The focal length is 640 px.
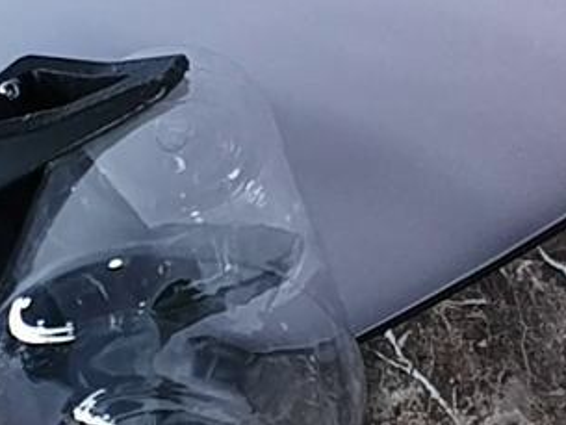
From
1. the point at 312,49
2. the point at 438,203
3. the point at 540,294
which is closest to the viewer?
the point at 312,49

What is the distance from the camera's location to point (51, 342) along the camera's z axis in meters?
0.099

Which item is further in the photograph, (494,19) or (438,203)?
(438,203)

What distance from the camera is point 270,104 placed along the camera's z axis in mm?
483

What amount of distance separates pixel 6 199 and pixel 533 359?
1.454ft

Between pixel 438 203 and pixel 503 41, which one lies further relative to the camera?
pixel 438 203

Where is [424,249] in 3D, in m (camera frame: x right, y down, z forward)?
(0.134, 0.034, 0.594)

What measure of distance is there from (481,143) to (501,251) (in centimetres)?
13.0

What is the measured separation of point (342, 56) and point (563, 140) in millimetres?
245

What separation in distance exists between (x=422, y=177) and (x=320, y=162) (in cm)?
9.7

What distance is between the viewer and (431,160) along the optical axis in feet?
1.786

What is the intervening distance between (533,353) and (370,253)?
175mm

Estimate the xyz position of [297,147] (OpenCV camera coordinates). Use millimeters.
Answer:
(12, -52, 508)

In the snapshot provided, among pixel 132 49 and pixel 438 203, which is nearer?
pixel 132 49

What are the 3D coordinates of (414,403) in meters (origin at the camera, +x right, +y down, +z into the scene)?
(0.113, 0.156, 0.507)

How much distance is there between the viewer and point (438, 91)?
512 millimetres

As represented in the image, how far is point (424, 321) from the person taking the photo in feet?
1.850

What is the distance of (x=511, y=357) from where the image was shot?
1.628 feet

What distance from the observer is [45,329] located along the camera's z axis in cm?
10.0

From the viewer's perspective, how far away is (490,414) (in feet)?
1.532

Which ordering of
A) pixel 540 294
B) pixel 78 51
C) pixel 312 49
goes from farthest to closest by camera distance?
pixel 540 294, pixel 312 49, pixel 78 51

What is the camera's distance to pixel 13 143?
0.152 m

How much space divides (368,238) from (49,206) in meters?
0.456
